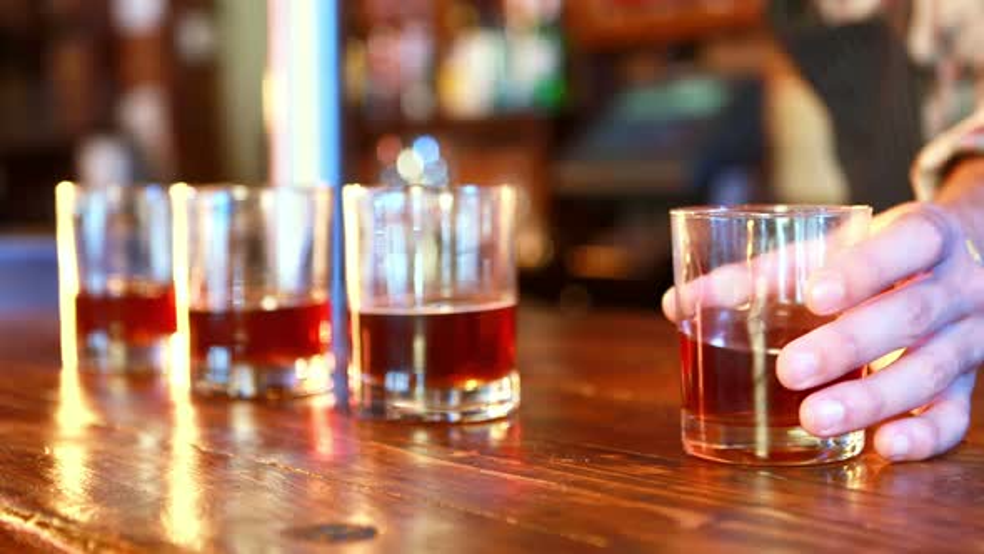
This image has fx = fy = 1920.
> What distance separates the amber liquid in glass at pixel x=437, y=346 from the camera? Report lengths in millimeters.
829 millimeters
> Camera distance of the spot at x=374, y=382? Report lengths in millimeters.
845 millimeters
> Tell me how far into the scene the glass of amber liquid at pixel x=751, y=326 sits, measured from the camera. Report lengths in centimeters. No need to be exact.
73 centimeters
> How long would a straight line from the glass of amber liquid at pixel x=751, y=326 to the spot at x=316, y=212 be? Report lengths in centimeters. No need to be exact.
28 centimeters
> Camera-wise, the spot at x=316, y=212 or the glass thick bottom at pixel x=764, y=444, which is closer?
the glass thick bottom at pixel x=764, y=444
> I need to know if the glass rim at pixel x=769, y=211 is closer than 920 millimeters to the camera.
yes
